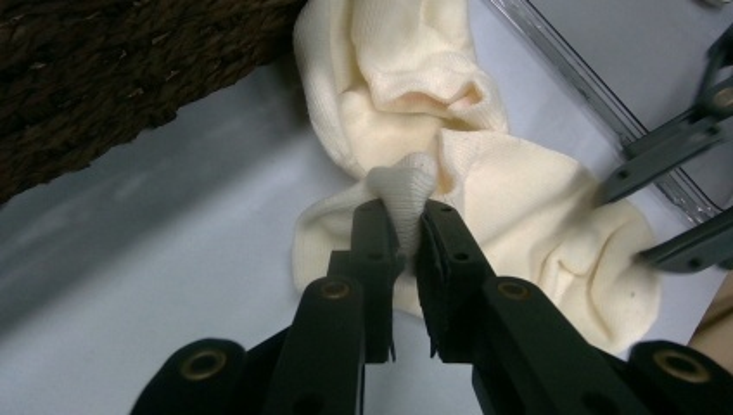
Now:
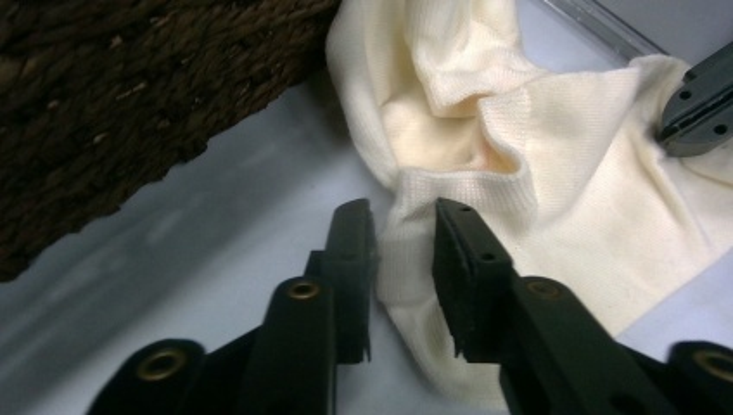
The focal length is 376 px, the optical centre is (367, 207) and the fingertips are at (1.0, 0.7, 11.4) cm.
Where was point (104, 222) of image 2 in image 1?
[73, 176]
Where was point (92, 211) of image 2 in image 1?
[64, 166]
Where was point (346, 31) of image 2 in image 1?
[313, 20]
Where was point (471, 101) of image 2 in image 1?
[407, 98]
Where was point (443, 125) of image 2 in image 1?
[385, 118]
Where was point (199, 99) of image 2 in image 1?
[173, 72]
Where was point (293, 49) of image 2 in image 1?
[264, 33]
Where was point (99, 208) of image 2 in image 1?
[71, 163]
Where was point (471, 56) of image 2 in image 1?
[417, 57]
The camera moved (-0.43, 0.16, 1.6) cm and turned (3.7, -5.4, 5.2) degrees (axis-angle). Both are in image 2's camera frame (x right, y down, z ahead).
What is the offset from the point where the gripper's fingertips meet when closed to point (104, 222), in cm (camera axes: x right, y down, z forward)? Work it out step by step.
Same point in image 1: (73, 176)
Lens distortion: small
Without the rotation = (73, 176) rotated by (-3.7, 5.4, -5.2) degrees = (126, 225)
Parallax in x = 126 - 104 = 22 px
Pixels from centre = 126 - 367 = -241 px
Depth = (focal length * move right - pixels from centre * move ahead) / parallax = (376 * (-0.43) - (-241) * 1.6) / 22 = (-161.68 - (-385.6)) / 22 = 223.92 / 22 = 10.2 cm
Right of the camera = (x - centre x) * depth / focal length = (104 - 367) * 10.2 / 376 = -7.1 cm
Down from the camera = (y - centre y) * depth / focal length = (222 - 207) * 10.2 / 376 = 0.4 cm
Offset = (right, down, depth) - fingertips = (-7.1, 0.4, 10.2) - (1.0, 0.7, 11.4) = (-8.1, -0.3, -1.2) cm
Between the fingers? no
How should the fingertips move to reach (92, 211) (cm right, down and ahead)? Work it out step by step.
Same point in image 1: (64, 166)
Lens distortion: small
Without the rotation = (64, 166) rotated by (-3.7, 5.4, -5.2) degrees = (118, 216)
Parallax in x = 118 - 92 = 26 px
Pixels from centre = 118 - 367 = -249 px
Depth = (focal length * move right - pixels from centre * move ahead) / parallax = (376 * (-0.43) - (-249) * 1.6) / 26 = (-161.68 - (-398.4)) / 26 = 236.72 / 26 = 9.1 cm
Right of the camera = (x - centre x) * depth / focal length = (92 - 367) * 9.1 / 376 = -6.7 cm
Down from the camera = (y - centre y) * depth / focal length = (211 - 207) * 9.1 / 376 = 0.1 cm
Offset = (right, down, depth) - fingertips = (-6.7, 0.1, 9.1) - (1.0, 0.7, 11.4) = (-7.7, -0.6, -2.3) cm
Between the fingers? no
